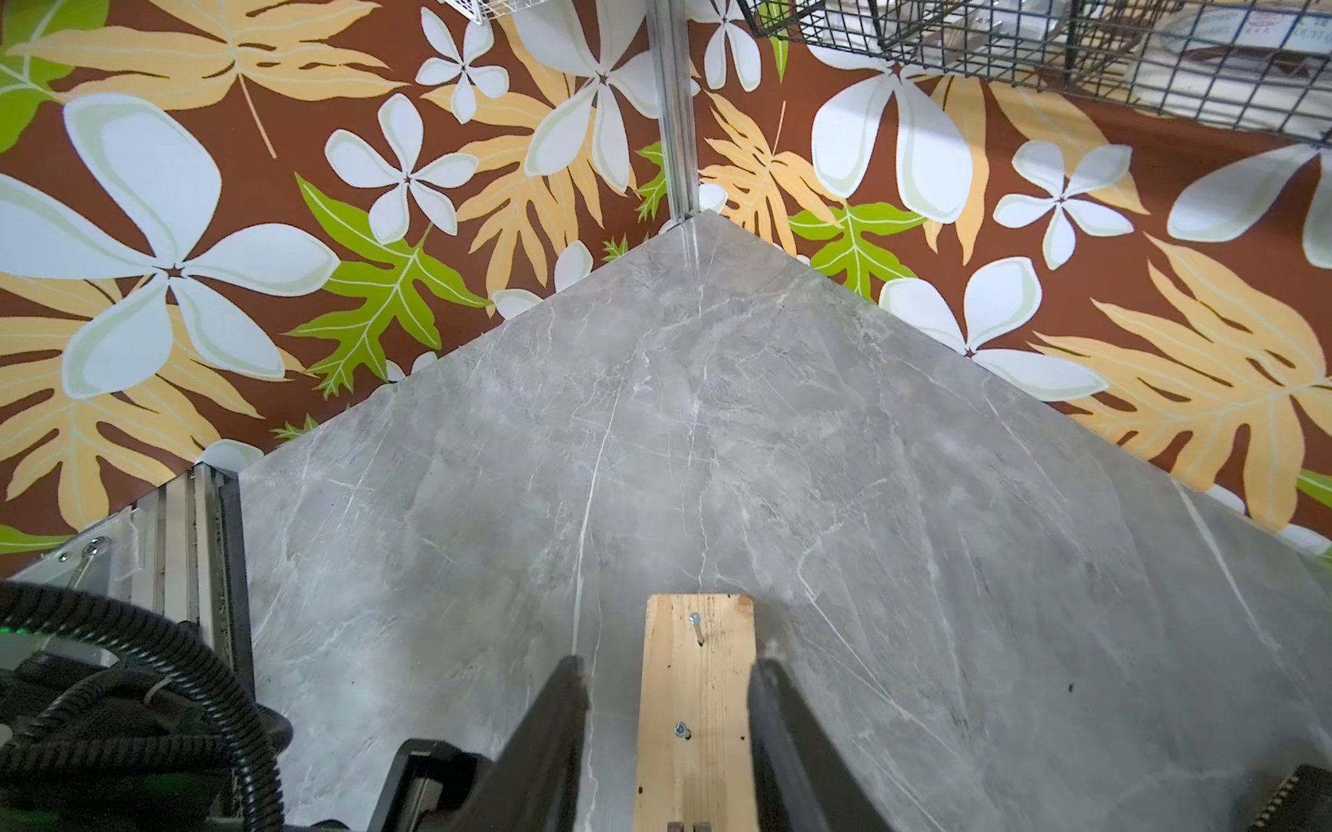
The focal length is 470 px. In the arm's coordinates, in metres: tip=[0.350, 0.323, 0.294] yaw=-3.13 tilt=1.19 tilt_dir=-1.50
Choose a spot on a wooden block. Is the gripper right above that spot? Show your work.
Wooden block: pixel (696, 775)
Where the gripper would land: (719, 797)
Error right in the image ≈ -0.013 m
Error up in the image ≈ 0.010 m
Image right, in the arm's axes = (cos(yaw), sin(yaw)) = (cos(-3.13), sin(-3.13)) = (-1.000, -0.012)
Image up, in the arm's axes = (-sin(yaw), cos(yaw)) = (0.012, -1.000)
Move = error right × image right + error up × image up = -0.013 × (-1.000, -0.012) + 0.010 × (0.012, -1.000) = (0.013, -0.010) m
New position = tip + move = (0.350, 0.323) + (0.013, -0.010) = (0.363, 0.313) m
Distance to move = √(0.013² + (-0.010)²) = 0.016 m
Lined up (within 0.02 m)? 0.016 < 0.02, so yes
